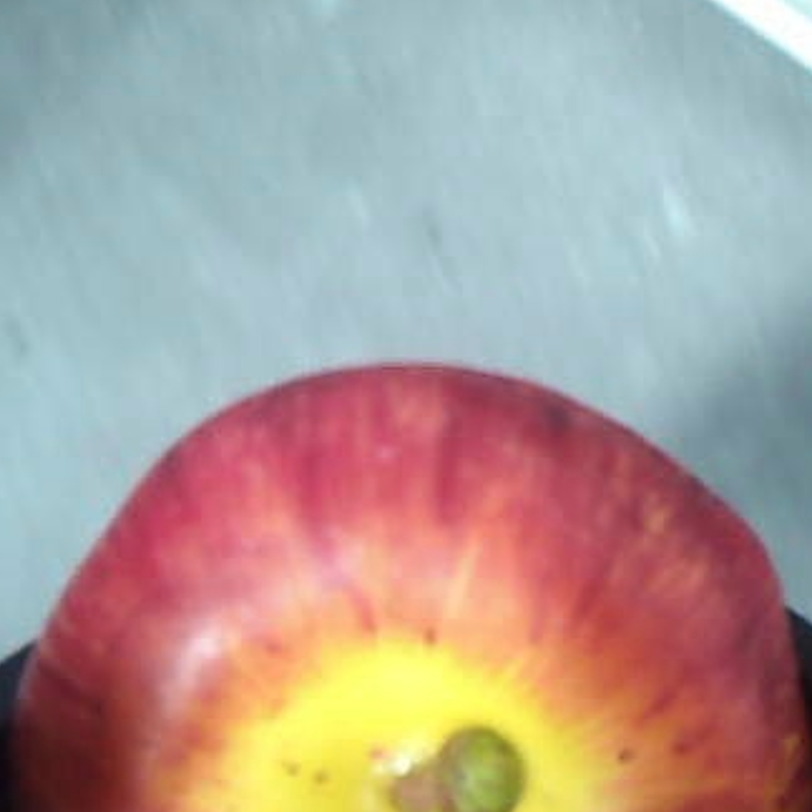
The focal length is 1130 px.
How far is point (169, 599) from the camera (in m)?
0.081
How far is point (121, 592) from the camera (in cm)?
8.4
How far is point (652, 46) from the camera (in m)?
0.320
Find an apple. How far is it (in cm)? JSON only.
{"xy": [416, 692], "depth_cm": 7.9}
